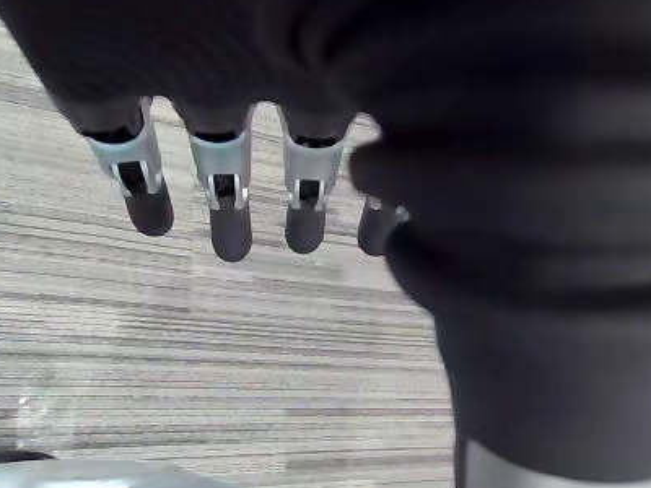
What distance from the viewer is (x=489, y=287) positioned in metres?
0.07

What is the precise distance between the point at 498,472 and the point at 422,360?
0.72 meters

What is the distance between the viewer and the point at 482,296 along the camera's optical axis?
0.213 ft

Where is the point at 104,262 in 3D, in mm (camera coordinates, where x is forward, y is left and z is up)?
(573, 264, -22)

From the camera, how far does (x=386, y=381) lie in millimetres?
717

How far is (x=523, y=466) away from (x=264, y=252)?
632mm

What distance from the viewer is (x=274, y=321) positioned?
66.0 cm

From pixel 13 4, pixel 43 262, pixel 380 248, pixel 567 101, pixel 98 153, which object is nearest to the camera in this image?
pixel 567 101

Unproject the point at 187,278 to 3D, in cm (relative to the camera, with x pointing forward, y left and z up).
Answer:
(61.9, 17.7, -4.5)

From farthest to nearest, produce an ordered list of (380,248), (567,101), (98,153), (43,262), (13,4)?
1. (43,262)
2. (380,248)
3. (98,153)
4. (13,4)
5. (567,101)

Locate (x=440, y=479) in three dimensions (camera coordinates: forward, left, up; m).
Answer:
(0.708, -0.171, -0.350)

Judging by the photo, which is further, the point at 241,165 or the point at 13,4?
the point at 241,165

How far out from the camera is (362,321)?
734mm

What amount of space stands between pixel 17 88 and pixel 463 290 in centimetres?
67.9

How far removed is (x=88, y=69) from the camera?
88mm

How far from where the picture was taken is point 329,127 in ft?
0.42

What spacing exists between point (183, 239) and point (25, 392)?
255 millimetres

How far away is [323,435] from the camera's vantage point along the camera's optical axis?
638 millimetres

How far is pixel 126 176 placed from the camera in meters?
0.14

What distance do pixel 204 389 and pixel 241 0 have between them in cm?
56.9

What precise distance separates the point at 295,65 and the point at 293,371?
1.981 feet

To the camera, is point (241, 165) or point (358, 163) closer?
point (358, 163)

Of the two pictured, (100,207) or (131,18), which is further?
(100,207)
